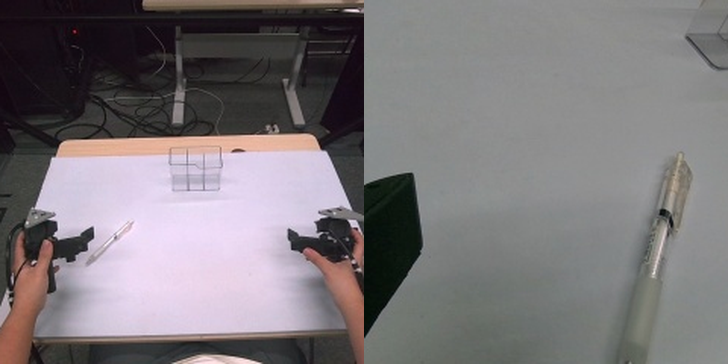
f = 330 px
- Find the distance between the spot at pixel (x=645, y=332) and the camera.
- Roughly 0.145 meters.
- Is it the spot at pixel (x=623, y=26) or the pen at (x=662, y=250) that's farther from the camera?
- The spot at pixel (x=623, y=26).
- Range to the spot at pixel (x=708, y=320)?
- Roughly 0.156 meters.
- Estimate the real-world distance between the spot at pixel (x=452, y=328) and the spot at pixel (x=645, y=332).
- Roughly 0.084 meters.
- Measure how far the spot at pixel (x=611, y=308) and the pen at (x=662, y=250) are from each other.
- Roughly 0.041 meters.
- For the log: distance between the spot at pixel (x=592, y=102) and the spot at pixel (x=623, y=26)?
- Roughly 0.127 meters.
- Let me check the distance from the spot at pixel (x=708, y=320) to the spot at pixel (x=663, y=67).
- Roughly 0.212 meters.
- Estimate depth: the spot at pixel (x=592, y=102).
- Roughly 0.242 meters.
